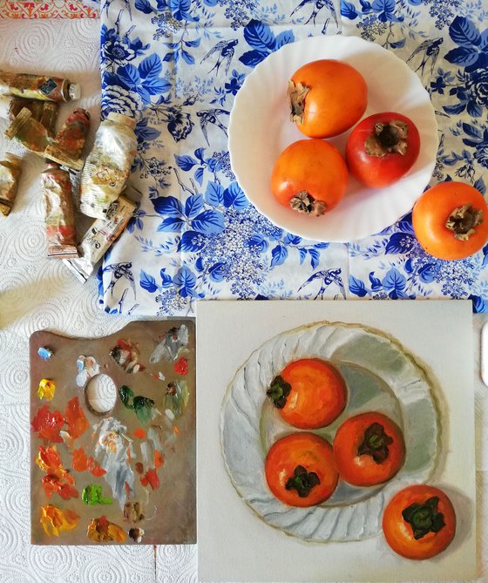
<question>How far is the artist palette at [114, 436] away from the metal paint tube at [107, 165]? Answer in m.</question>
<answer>approximately 0.290 m</answer>
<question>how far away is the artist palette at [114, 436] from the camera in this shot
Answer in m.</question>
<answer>approximately 0.924 m</answer>
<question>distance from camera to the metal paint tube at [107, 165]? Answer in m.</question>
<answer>approximately 0.889 m</answer>
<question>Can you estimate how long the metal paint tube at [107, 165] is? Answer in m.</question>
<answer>approximately 0.111 m</answer>
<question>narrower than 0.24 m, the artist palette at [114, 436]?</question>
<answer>yes</answer>
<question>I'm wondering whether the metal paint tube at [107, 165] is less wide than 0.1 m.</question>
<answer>yes</answer>
